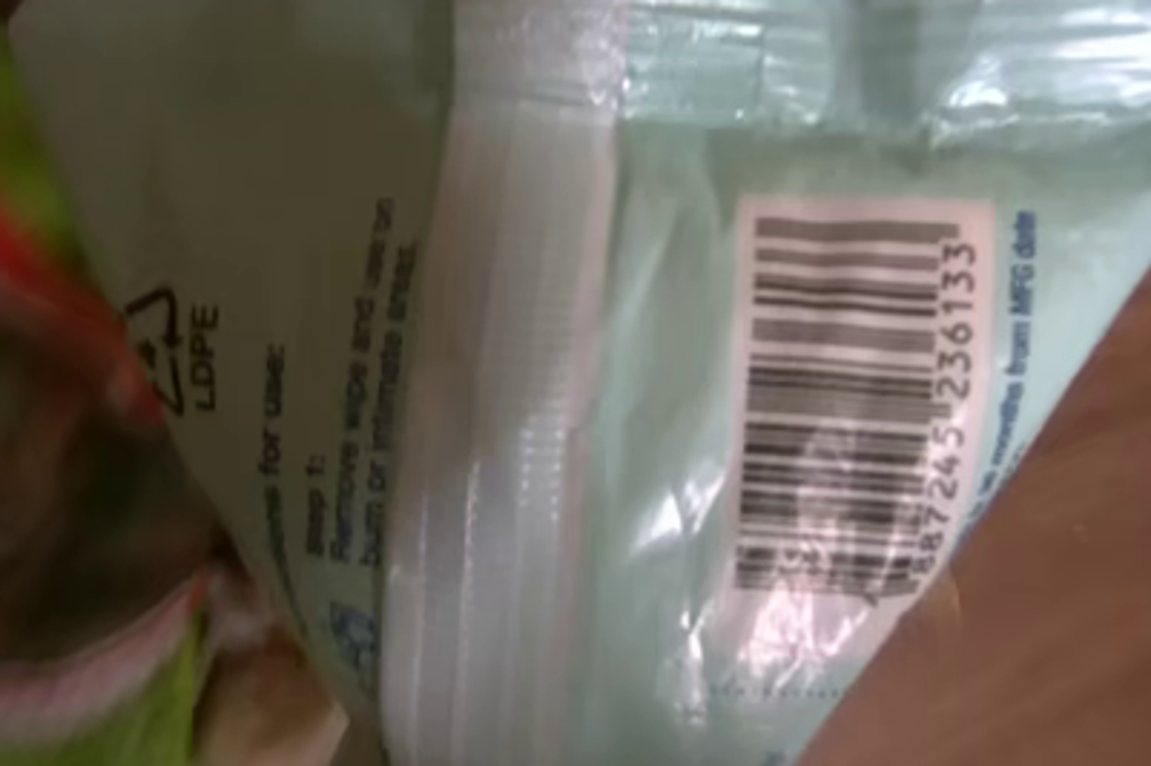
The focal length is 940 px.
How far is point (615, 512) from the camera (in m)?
0.068
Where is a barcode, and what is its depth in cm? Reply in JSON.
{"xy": [868, 268], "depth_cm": 7.0}
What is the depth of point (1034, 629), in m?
0.287
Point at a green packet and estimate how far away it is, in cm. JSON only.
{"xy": [621, 256], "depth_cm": 7.0}
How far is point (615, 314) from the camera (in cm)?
6.9
